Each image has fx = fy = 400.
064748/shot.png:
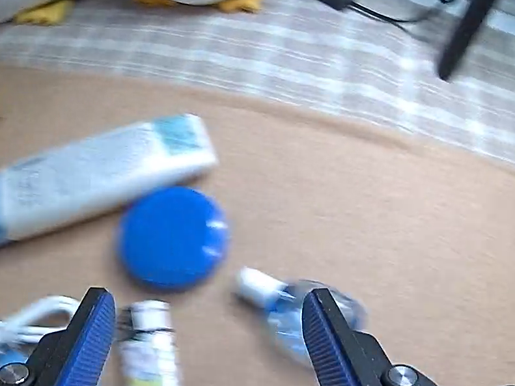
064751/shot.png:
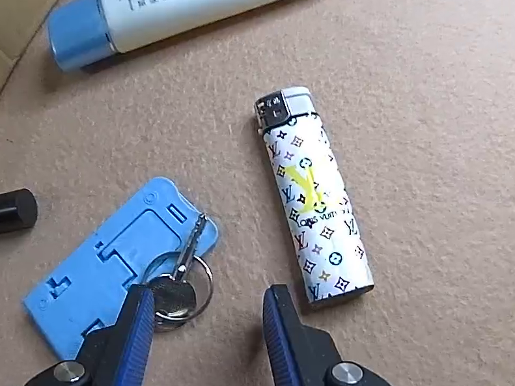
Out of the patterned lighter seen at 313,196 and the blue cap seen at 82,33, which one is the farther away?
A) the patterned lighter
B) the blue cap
B
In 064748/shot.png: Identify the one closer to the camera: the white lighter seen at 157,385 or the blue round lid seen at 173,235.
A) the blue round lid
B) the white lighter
B
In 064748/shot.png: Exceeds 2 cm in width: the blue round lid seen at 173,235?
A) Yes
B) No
A
